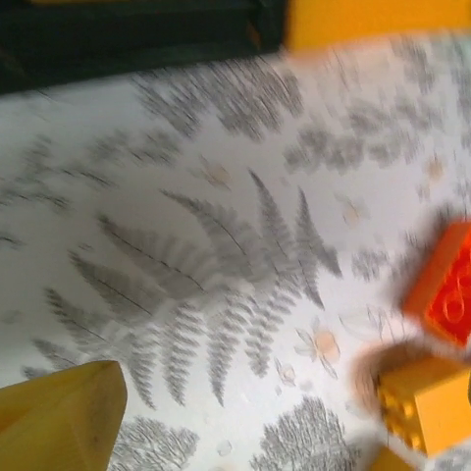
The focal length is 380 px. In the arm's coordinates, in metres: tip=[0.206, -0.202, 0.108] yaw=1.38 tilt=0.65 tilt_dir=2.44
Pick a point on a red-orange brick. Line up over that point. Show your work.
Red-orange brick: pixel (458, 280)
Where the gripper would land: (228, 328)
Gap right in the picture ~ 0.119 m
Gap up in the picture ~ 0.021 m
Picture right, in the arm's axes = (cos(yaw), sin(yaw)) = (cos(1.38), sin(1.38)) = (0.190, 0.982)
Picture up, in the arm's axes = (-sin(yaw), cos(yaw)) = (-0.982, 0.190)
Move = gap right * picture right + gap up * picture up = 0.119 * (0.190, 0.982) + 0.021 * (-0.982, 0.190) = (0.002, 0.121) m
Target = tip + move = (0.206, -0.202) + (0.002, 0.121) = (0.208, -0.081) m
Distance to move = sqrt(0.002**2 + 0.121**2) = 0.121 m
Already lined up (within 0.02 m)? 0.121 >= 0.02, so no
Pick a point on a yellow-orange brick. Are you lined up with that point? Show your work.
Yellow-orange brick: pixel (429, 402)
Where the gripper would land: (228, 328)
Gap right in the picture ~ 0.091 m
Gap up in the picture ~ -0.036 m
Picture right, in the arm's axes = (cos(yaw), sin(yaw)) = (cos(1.38), sin(1.38)) = (0.190, 0.982)
Picture up, in the arm's axes = (-sin(yaw), cos(yaw)) = (-0.982, 0.190)
Move = gap right * picture right + gap up * picture up = 0.091 * (0.190, 0.982) + (-0.036) * (-0.982, 0.190) = (0.053, 0.083) m
Target = tip + move = (0.206, -0.202) + (0.053, 0.083) = (0.259, -0.119) m
Distance to move = sqrt(0.053**2 + 0.083**2) = 0.098 m
Lined up (within 0.02 m)? 0.098 >= 0.02, so no
